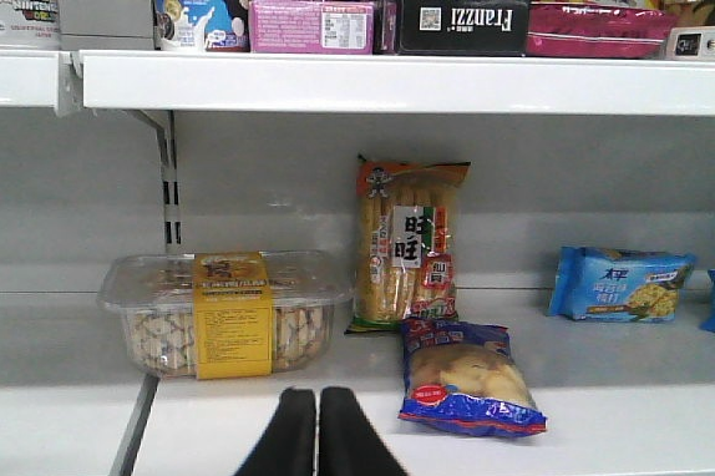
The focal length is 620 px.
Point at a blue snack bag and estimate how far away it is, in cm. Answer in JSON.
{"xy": [464, 383], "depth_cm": 54.0}
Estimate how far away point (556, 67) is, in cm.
35.2
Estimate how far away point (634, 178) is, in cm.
78.5
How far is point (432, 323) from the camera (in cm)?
67.0
